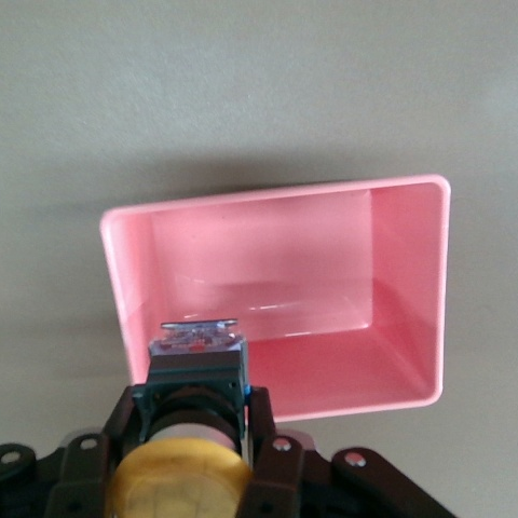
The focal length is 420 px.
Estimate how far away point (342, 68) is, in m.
0.224
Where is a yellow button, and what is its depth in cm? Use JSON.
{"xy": [182, 466], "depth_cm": 9.8}
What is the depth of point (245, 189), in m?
0.239
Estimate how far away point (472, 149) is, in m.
0.236
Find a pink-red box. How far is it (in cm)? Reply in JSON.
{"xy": [407, 291], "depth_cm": 22.0}
